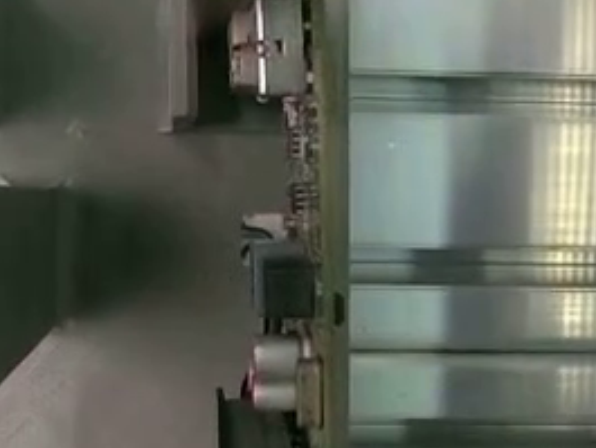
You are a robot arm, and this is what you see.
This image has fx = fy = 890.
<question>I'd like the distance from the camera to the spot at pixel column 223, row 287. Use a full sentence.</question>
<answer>Seen from the camera, the spot at pixel column 223, row 287 lies at a depth of 19.8 centimeters.</answer>
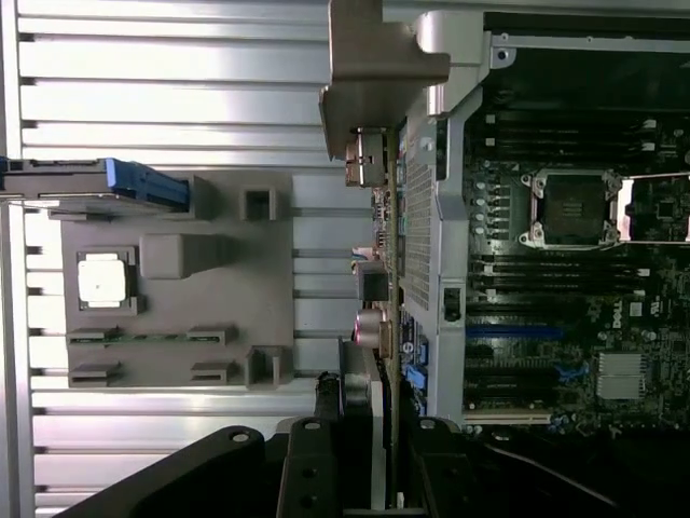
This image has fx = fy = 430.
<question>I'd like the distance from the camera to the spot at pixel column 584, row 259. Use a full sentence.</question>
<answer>Seen from the camera, the spot at pixel column 584, row 259 lies at a depth of 40.0 centimeters.</answer>
